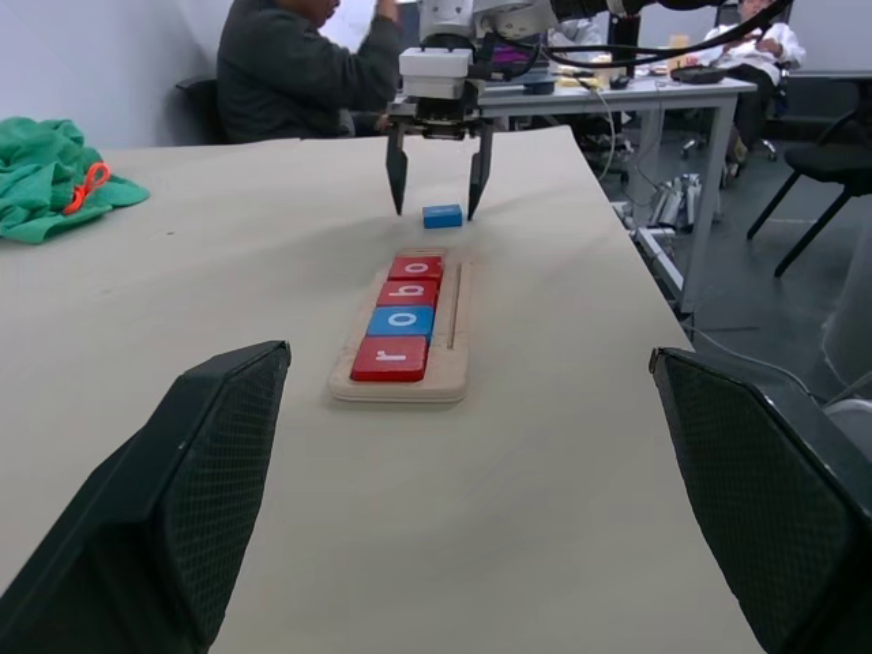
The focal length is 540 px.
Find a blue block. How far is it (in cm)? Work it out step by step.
Pixel: (391, 320)
Endpoints: (372, 318), (432, 324)
Size in the image = √((432 - 372)² + (324 - 318)²) = 60 px
Real size ≈ 3.0 cm
Depth = focal length × real size / size in the image = 540 × 3.0 / 60 = 27.0 cm
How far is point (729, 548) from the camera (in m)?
0.08
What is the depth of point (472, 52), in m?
0.38
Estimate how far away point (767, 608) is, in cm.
6.7
